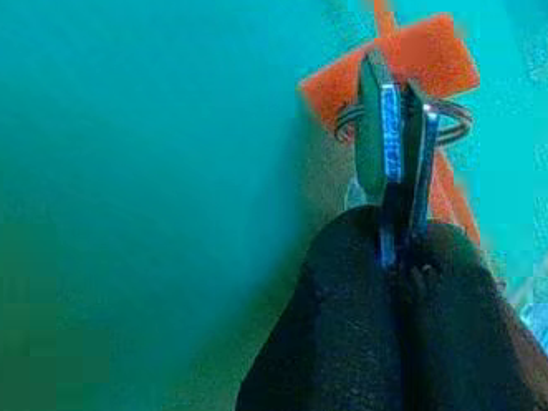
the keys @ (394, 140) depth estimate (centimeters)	9
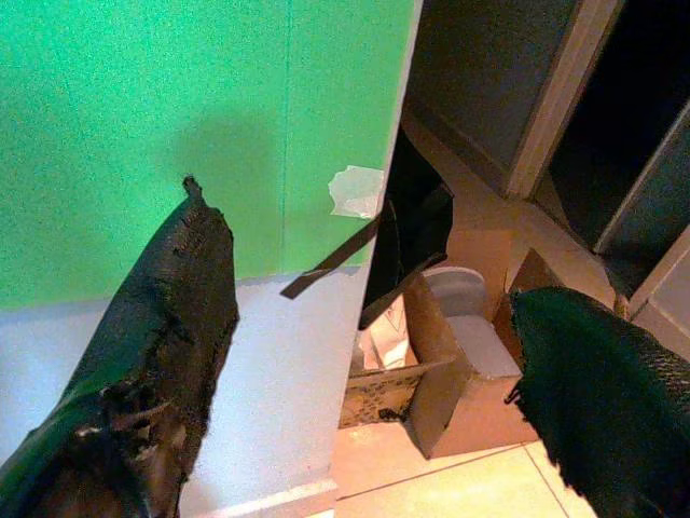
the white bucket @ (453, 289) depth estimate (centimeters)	90
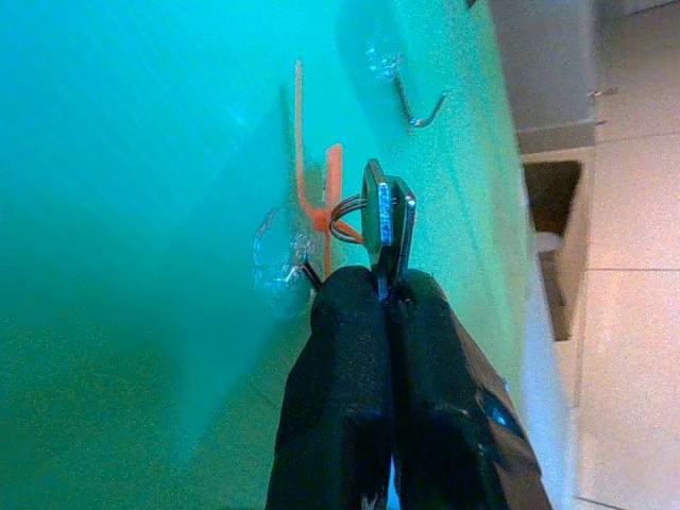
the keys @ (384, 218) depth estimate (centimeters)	9
